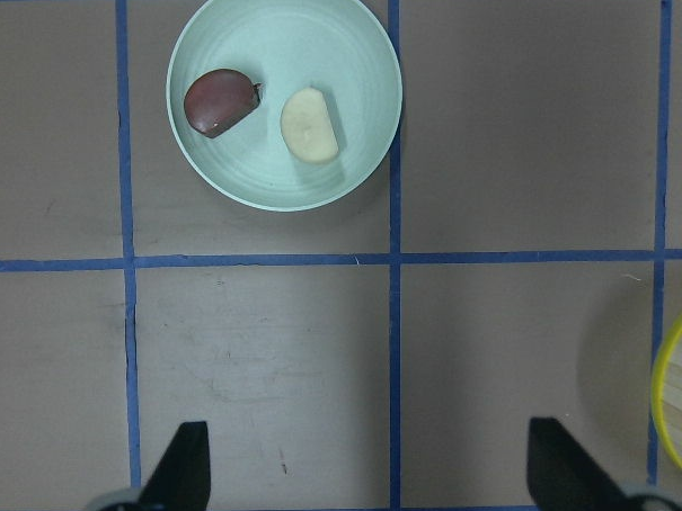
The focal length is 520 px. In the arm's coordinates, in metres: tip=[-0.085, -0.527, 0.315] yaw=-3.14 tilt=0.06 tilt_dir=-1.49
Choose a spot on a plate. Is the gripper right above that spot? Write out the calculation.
Plate: at (294, 32)
Going straight down, the gripper lands at: (339, 292)
Offset right in the image ~ -0.039 m
Offset up in the image ~ 0.233 m
Image right, in the arm's axes = (cos(yaw), sin(yaw)) = (cos(-3.14), sin(-3.14)) = (-1.000, -0.002)
Image up, in the arm's axes = (-sin(yaw), cos(yaw)) = (0.002, -1.000)
Move = offset right * image right + offset up * image up = -0.039 * (-1.000, -0.002) + 0.233 * (0.002, -1.000) = (0.039, -0.233) m
Target = tip + move = (-0.085, -0.527) + (0.039, -0.233) = (-0.046, -0.760) m
Distance to move = sqrt(0.039**2 + (-0.233)**2) = 0.236 m
Lined up (within 0.02 m)? 0.236 >= 0.02, so no
